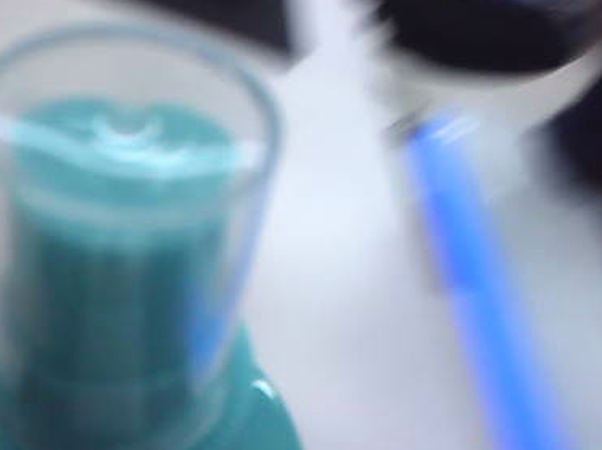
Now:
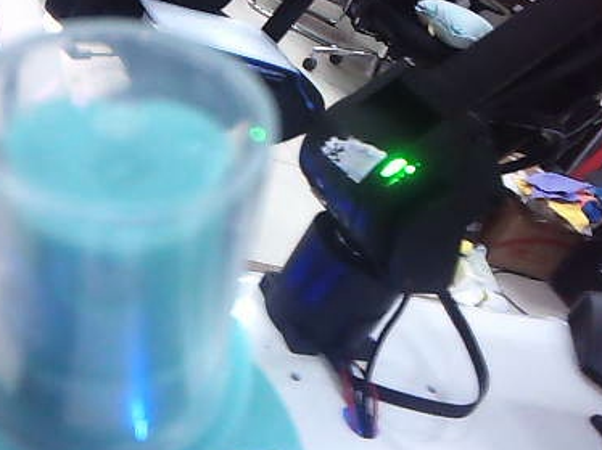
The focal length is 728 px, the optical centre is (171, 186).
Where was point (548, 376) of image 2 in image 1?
out of view
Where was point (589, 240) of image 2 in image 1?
out of view
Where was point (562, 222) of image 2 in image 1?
out of view
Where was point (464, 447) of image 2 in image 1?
out of view
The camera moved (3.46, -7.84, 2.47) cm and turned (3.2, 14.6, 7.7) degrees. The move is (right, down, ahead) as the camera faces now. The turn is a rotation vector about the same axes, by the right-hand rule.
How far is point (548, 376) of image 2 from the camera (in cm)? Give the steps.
Match in image 1: out of view, so can't triangulate
Depth by eye ~ 47.5 cm
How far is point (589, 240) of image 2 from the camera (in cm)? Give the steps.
Match in image 1: out of view, so can't triangulate
Depth by eye ~ 230.5 cm
